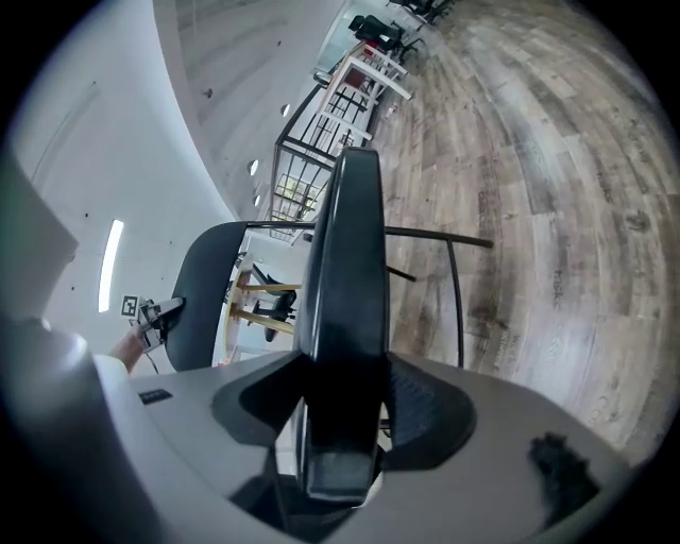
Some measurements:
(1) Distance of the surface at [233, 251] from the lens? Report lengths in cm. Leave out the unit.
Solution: 37.9
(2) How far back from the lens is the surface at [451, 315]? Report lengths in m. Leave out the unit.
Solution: 0.497
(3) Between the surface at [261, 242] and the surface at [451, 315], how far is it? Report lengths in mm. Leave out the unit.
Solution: 5945
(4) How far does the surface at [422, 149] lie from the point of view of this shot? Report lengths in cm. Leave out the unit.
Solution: 80.7
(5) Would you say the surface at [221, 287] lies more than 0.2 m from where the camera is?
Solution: Yes.
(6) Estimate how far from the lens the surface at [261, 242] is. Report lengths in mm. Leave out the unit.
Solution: 5285
